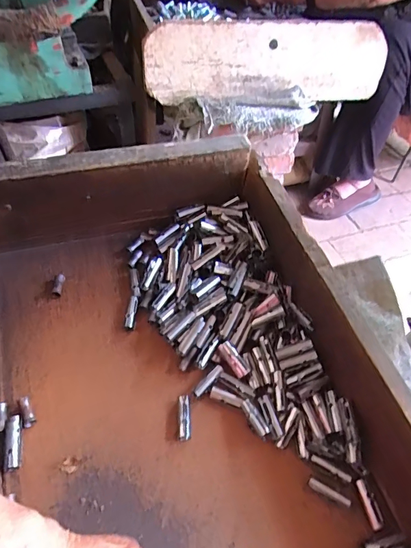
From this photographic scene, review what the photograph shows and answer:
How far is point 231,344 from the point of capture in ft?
1.331

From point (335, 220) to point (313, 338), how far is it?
0.852 m

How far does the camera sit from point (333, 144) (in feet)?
3.763

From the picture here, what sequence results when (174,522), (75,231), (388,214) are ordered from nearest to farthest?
(174,522) < (75,231) < (388,214)

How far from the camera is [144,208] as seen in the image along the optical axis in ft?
1.586

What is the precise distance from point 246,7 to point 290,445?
1126 mm

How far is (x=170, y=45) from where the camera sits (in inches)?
29.68

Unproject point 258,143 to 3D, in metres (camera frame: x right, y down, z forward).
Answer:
(0.116, -0.284, 0.905)

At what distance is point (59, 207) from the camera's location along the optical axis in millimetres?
440

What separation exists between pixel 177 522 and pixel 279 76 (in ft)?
2.652

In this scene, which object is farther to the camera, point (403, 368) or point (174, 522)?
point (403, 368)

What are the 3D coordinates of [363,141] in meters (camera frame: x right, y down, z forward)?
(0.415, -0.349, 1.093)

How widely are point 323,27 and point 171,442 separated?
803 mm

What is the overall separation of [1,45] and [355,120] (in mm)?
809

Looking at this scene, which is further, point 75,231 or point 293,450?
point 75,231

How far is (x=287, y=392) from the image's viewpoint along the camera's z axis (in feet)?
1.289

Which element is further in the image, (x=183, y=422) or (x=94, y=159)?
(x=94, y=159)

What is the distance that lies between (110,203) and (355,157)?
2.884 ft

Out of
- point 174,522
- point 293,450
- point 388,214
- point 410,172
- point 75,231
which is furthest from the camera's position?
point 410,172

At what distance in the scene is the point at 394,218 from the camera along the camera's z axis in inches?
48.02

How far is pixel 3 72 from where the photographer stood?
0.713 m

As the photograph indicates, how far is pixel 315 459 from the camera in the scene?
0.363 metres

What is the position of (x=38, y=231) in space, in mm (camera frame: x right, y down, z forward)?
(-185, -47, 459)
